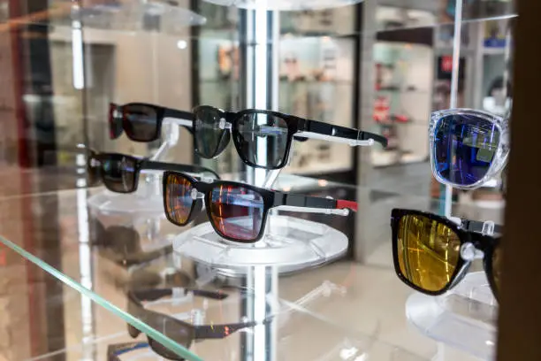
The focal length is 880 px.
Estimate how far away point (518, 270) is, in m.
0.371
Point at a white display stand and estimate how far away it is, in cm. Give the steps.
Pixel: (269, 250)
Edge pixels: (173, 249), (346, 243)
Apparent size = √((346 − 173)² + (249 − 243)²) = 173 px
True size ≈ 12.6 cm
Depth = focal length × true size / apparent size = 880 × 12.6 / 173 = 64.1 cm
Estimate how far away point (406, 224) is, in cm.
52.9
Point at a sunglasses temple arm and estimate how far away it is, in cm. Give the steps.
Pixel: (340, 134)
Edge pixels: (296, 133), (386, 142)
Apparent size = √((386 − 296)² + (142 − 133)²) = 90 px
True size ≈ 6.6 cm
Depth = focal length × true size / apparent size = 880 × 6.6 / 90 = 64.5 cm
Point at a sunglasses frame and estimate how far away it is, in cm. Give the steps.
Pixel: (292, 132)
Edge pixels: (193, 128), (385, 139)
Apparent size = √((385 − 193)² + (139 − 128)²) = 192 px
True size ≈ 14.0 cm
Depth = focal length × true size / apparent size = 880 × 14.0 / 192 = 64.2 cm
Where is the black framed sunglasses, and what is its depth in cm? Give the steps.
Pixel: (237, 205)
Edge pixels: (164, 200), (355, 211)
Apparent size = √((355 − 164)² + (211 − 200)²) = 191 px
True size ≈ 13.8 cm
Depth = focal length × true size / apparent size = 880 × 13.8 / 191 = 63.6 cm
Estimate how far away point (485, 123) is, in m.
0.565
